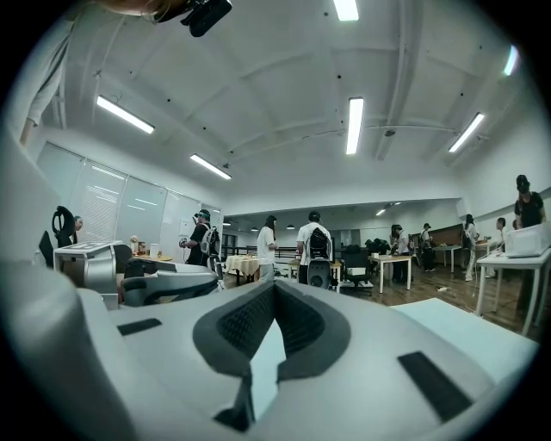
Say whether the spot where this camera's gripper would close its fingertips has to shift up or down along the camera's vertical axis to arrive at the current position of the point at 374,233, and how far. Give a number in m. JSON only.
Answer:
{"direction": "down", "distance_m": 0.628}

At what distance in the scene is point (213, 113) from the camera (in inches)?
92.05

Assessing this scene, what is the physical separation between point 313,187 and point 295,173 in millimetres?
753

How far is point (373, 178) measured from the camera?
2.865 m

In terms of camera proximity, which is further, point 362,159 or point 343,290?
point 362,159

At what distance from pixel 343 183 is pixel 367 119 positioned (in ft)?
5.525

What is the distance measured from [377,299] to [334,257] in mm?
1220

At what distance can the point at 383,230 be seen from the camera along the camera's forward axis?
4.771 m

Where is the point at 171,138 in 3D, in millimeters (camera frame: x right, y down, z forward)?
(-2850, -2229, 2707)

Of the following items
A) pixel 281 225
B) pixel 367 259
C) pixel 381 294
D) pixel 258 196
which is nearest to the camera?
pixel 381 294

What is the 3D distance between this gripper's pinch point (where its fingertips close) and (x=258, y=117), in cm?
338.9

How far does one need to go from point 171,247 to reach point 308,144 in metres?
4.846

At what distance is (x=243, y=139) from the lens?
3.149 metres

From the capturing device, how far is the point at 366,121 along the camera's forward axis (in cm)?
202.9

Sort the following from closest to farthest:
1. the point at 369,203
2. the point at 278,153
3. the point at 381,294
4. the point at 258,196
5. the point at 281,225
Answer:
the point at 381,294, the point at 369,203, the point at 278,153, the point at 258,196, the point at 281,225

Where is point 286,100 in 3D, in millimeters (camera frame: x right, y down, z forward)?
(233, -2360, 2065)

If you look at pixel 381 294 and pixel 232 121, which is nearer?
pixel 381 294

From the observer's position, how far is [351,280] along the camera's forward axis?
220.3 centimetres

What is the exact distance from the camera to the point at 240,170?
440.3 cm

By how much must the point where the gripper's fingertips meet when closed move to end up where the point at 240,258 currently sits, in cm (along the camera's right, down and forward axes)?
(-81.3, 92.1, 291.0)

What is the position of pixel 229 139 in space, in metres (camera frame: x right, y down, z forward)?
(-1.240, -2.162, 3.160)

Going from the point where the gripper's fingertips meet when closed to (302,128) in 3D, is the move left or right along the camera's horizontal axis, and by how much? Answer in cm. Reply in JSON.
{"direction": "right", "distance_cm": 67.6}

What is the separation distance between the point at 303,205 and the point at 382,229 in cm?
425.1

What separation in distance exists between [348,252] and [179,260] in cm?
462.9

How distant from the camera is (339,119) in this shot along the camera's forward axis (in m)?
2.233

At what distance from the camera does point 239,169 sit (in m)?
4.355

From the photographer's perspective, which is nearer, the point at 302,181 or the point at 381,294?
the point at 381,294
